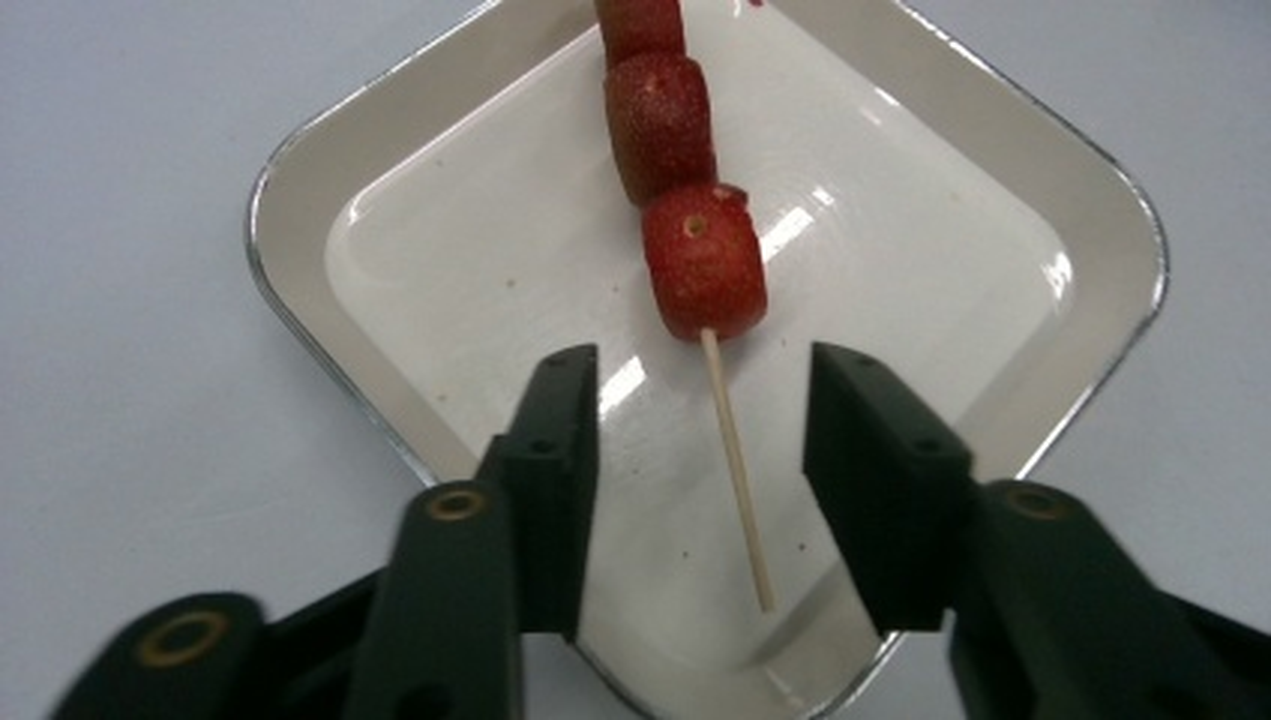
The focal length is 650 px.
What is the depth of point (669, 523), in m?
0.127
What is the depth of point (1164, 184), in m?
0.162
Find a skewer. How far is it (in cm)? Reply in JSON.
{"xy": [708, 334], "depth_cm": 10.9}
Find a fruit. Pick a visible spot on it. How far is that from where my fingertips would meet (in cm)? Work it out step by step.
Where the fingertips would meet: at (695, 397), depth ≈ 11.2 cm
Fruit: at (702, 256), depth ≈ 11.4 cm
Ahead = object depth − fingertip depth = 11.4 − 11.2 = 0.2 cm
Right of the fingertips ≈ 0.2 cm
Down from the fingertips ≈ -2.5 cm
Distance = √(ahead² + right² + down²) = √(0.2² + 0.2² + (-2.5)²) = 2.5 cm
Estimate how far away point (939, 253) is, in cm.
15.0
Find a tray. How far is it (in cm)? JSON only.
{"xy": [963, 241], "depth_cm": 15.1}
